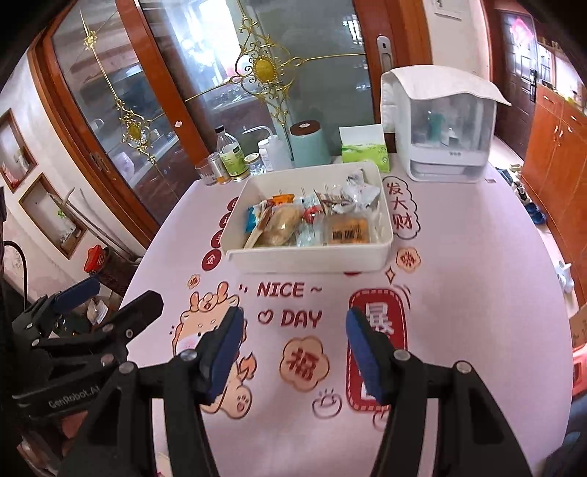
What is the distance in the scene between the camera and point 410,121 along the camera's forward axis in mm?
377

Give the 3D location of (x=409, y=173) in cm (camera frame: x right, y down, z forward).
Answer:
(29.2, -20.0, 49.2)

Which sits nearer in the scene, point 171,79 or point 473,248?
point 473,248

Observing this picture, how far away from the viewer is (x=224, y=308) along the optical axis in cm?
42.3

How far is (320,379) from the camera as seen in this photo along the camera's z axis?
0.301 m

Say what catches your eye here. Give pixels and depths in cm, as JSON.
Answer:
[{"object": "snacks", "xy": [312, 222], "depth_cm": 44.0}]

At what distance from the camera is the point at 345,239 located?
0.389 meters

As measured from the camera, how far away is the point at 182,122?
24.50 inches

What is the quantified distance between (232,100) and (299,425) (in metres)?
0.831

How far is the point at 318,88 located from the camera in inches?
20.67

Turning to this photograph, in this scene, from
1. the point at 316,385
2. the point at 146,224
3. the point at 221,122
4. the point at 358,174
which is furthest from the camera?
the point at 146,224

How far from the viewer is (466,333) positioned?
0.885 ft

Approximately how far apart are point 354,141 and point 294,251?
1.292 ft

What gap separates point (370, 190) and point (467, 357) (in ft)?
1.196

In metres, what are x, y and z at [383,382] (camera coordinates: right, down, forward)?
(0.031, 0.045, 0.064)

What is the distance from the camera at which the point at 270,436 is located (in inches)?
10.13

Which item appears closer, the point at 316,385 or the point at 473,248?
the point at 316,385

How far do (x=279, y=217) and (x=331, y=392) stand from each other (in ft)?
1.081
